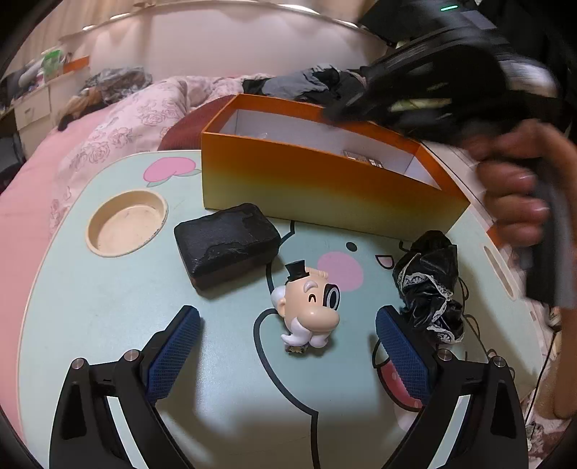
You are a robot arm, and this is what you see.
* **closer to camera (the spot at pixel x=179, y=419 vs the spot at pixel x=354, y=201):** the spot at pixel x=179, y=419
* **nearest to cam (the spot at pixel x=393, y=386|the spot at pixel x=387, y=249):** the spot at pixel x=393, y=386
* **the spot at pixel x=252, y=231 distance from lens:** 0.125 m
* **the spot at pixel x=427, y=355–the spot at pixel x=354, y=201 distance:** 0.128 m
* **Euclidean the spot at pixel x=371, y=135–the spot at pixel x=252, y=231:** 0.216 m
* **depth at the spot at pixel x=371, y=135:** 0.243 m
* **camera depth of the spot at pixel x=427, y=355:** 0.064 m
